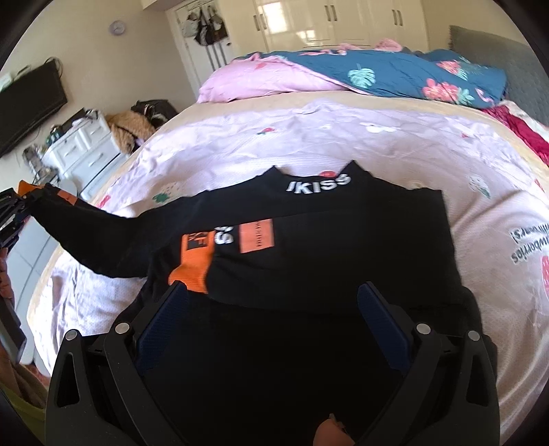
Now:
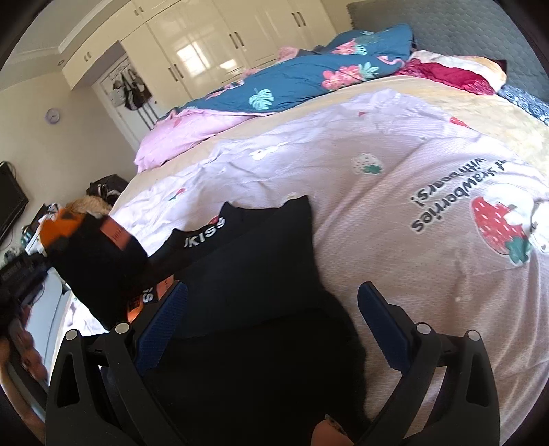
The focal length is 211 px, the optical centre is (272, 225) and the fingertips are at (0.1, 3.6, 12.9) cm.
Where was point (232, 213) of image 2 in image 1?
[359, 175]
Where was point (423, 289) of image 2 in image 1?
[516, 309]
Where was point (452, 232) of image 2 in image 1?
[531, 273]
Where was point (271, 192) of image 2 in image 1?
[392, 171]
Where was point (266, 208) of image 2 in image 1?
[396, 185]
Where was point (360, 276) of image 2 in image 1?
[481, 284]
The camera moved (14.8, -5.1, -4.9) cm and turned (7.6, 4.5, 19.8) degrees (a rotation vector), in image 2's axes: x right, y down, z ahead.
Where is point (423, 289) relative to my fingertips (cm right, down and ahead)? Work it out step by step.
Match in image 1: (516, 309)
Lens distortion: too large to triangulate
Estimated depth ~ 15.8 cm
Right of the camera ~ 14.5 cm
Down from the camera ~ 6.1 cm
Offset = (right, down, depth) - fingertips = (14.5, 6.1, 15.8) - (0.1, 3.6, 12.9) = (14.4, 2.5, 2.9) cm
Between the fingers? no
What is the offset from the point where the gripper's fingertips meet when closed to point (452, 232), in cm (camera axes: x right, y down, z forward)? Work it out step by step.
Match in image 1: (531, 273)
Lens distortion: too large to triangulate
Estimated depth ~ 18.0 cm
Right of the camera ~ 21.0 cm
Down from the camera ~ 0.8 cm
Offset = (right, down, depth) - fingertips = (21.0, 0.8, 18.0) - (0.1, 3.6, 12.9) = (20.9, -2.8, 5.1) cm
Between the fingers? no
